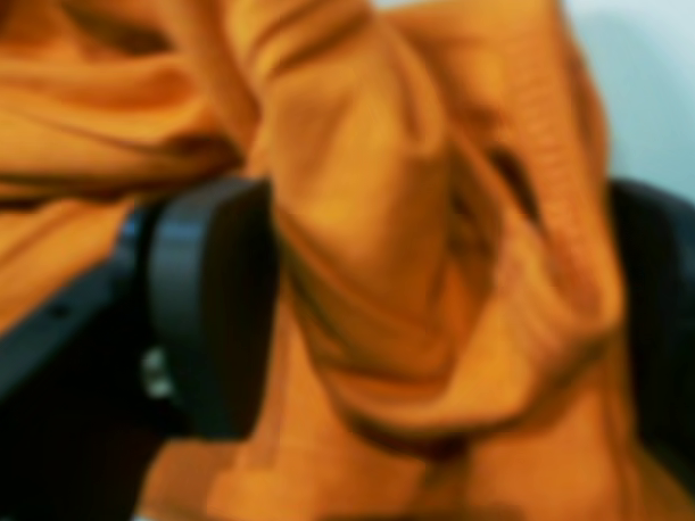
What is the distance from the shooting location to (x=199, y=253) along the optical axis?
0.082 meters

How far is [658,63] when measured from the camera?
0.115m

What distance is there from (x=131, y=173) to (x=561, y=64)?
0.275 feet

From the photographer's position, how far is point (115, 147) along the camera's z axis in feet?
0.420

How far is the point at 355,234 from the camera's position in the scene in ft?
0.314

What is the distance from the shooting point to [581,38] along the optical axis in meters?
0.121

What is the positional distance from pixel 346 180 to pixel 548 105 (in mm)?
34

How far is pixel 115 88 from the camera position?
0.130 meters

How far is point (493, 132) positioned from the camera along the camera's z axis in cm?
10.2

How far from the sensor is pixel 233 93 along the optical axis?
0.114 meters

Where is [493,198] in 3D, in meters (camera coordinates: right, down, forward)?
(0.024, -0.010, 0.099)

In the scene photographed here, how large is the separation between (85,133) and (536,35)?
0.088m

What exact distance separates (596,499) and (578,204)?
0.046 m

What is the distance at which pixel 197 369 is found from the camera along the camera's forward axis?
86 mm

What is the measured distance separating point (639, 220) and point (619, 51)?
49 millimetres

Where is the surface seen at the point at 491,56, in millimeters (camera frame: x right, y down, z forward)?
(24, -34, 101)

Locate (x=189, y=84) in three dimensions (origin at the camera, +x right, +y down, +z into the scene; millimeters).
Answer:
(-30, -34, 127)

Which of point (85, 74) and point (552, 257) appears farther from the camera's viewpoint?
point (85, 74)
